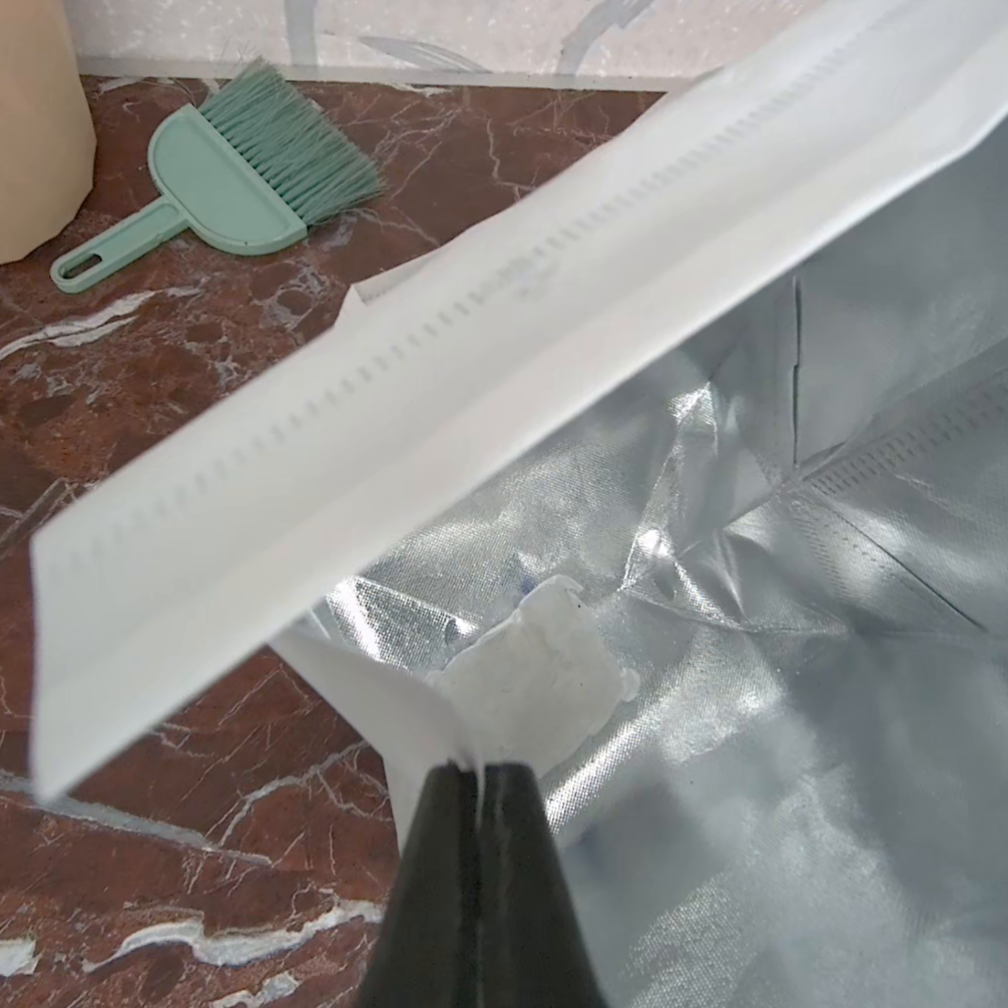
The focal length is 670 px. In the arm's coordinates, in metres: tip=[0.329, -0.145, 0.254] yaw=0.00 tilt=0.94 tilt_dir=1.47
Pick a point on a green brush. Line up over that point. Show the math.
Green brush: at (255, 169)
Spot straight below the gripper: (409, 785)
Error right in the picture ≈ -0.115 m
Error up in the picture ≈ 0.330 m
Picture right, in the arm's axes = (cos(yaw), sin(yaw)) = (cos(0.00), sin(0.00)) = (1.000, 0.000)
Picture up, in the arm's axes = (-sin(yaw), cos(yaw)) = (0.000, 1.000)
Move = error right × picture right + error up × picture up = -0.115 × (1.000, 0.000) + 0.330 × (0.000, 1.000) = (-0.115, 0.330) m
Goal = tip + move = (0.329, -0.145) + (-0.115, 0.330) = (0.214, 0.185) m
Length of the move = √((-0.115)² + 0.330²) = 0.349 m
Lined up before the move (within 0.02 m)? 0.349 ≥ 0.02, so no
